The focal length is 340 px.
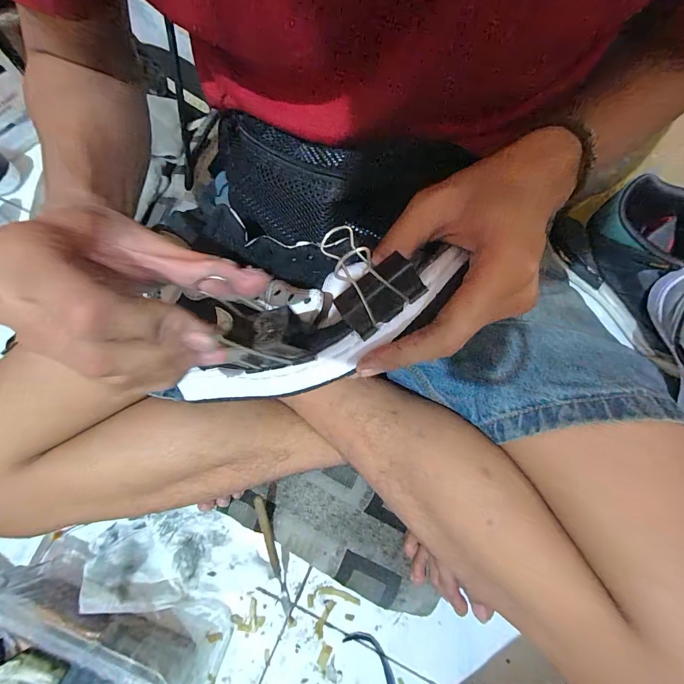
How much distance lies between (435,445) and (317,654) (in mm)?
307

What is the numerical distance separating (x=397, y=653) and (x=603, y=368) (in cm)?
37.2

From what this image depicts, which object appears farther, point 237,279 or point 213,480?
point 213,480

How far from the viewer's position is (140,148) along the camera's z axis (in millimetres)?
301

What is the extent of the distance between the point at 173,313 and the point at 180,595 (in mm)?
408

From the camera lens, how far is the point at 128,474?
0.298 meters

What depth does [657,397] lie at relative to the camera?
234 millimetres

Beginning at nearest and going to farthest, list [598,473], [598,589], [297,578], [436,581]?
[598,589], [598,473], [436,581], [297,578]

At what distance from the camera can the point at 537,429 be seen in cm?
24.1

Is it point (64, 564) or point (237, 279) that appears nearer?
point (237, 279)

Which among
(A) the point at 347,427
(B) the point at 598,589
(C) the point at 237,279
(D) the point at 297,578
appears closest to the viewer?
(C) the point at 237,279

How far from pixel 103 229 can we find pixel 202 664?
0.468 metres

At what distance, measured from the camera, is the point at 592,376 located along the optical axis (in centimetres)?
24.4

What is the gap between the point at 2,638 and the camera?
0.358 metres

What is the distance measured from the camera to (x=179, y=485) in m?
0.314

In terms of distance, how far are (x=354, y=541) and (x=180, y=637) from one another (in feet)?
0.738

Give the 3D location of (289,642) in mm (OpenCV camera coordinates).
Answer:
(-59, 338, 382)

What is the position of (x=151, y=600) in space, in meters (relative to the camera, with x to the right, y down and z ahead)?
(-0.211, 0.286, 0.375)

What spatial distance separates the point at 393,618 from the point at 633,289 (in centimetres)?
49.3

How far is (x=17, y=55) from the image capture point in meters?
0.612

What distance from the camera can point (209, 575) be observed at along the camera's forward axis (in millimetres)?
401

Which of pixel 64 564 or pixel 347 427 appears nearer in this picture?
pixel 347 427

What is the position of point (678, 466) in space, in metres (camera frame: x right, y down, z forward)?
(0.224, 0.083, 0.225)
